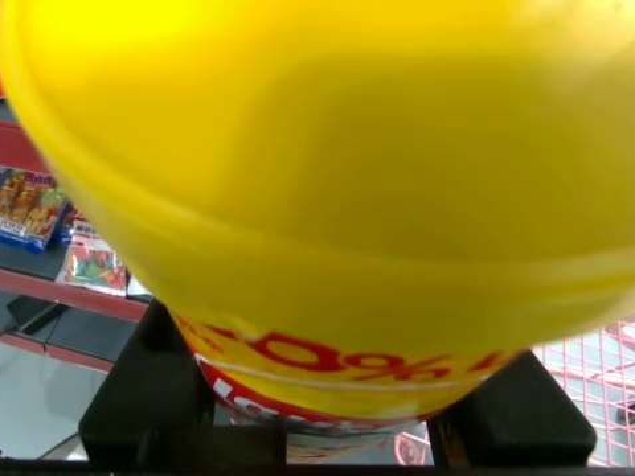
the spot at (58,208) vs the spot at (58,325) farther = the spot at (58,325)
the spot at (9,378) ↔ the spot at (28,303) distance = 23.6 centimeters
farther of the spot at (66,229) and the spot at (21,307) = the spot at (21,307)
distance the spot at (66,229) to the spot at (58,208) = 4.2 centimeters
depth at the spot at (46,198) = 74.1 centimeters
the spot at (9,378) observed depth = 109.3 centimeters
